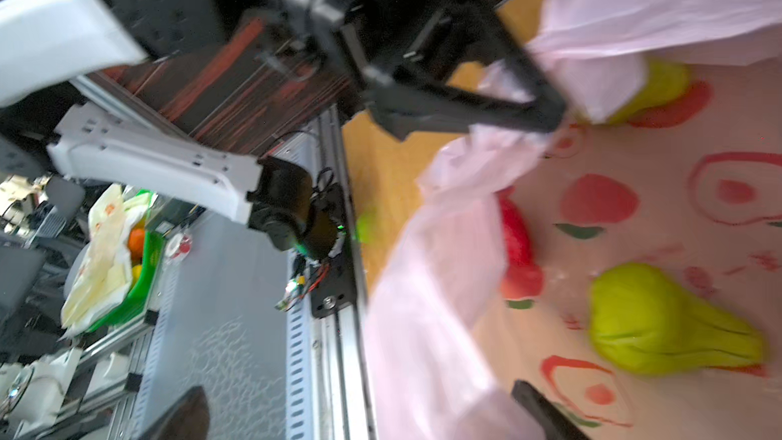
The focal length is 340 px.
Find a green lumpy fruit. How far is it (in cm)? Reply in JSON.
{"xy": [661, 324], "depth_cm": 21.1}
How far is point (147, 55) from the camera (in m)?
0.231
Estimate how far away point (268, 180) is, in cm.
39.2
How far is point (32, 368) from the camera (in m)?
0.755
